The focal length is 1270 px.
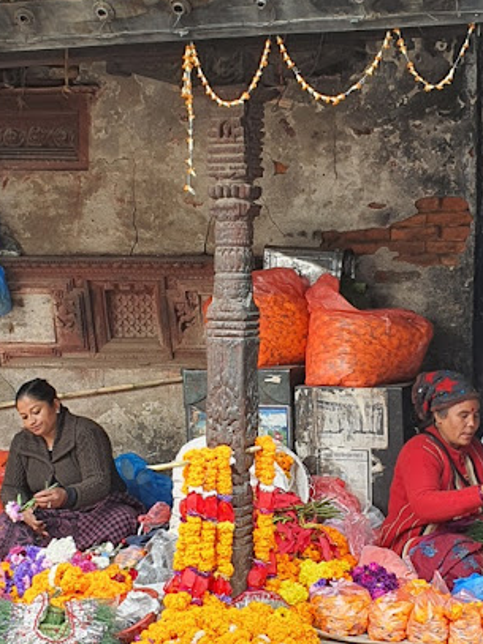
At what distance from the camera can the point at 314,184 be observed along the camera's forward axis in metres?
8.28

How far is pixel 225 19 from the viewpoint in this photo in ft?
18.2

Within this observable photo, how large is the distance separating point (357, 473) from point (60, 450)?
1731mm

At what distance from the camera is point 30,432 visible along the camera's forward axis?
7.19m

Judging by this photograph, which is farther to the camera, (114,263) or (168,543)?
(114,263)

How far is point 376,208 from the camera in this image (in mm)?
8171

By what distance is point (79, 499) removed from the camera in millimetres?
7040

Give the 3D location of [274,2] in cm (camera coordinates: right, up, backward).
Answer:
(14, 136, -539)

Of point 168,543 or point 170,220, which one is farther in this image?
point 170,220

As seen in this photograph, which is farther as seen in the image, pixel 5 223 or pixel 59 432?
pixel 5 223

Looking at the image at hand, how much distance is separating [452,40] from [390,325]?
6.22 ft

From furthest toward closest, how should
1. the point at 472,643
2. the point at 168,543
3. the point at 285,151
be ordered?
1. the point at 285,151
2. the point at 168,543
3. the point at 472,643

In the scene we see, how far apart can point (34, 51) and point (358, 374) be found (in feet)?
8.54

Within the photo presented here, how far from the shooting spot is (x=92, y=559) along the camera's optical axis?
659 cm

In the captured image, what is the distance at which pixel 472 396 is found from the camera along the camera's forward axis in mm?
6375

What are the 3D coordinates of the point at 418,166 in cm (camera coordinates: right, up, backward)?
(113, 99, -806)

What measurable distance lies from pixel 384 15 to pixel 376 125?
284cm

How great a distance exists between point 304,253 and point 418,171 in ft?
2.94

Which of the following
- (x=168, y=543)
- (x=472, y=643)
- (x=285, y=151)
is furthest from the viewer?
(x=285, y=151)

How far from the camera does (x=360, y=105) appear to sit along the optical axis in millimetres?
8149

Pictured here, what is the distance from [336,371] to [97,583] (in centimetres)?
212

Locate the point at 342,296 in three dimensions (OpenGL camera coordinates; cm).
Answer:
(62, 16, -780)

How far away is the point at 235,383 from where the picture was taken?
6003 millimetres
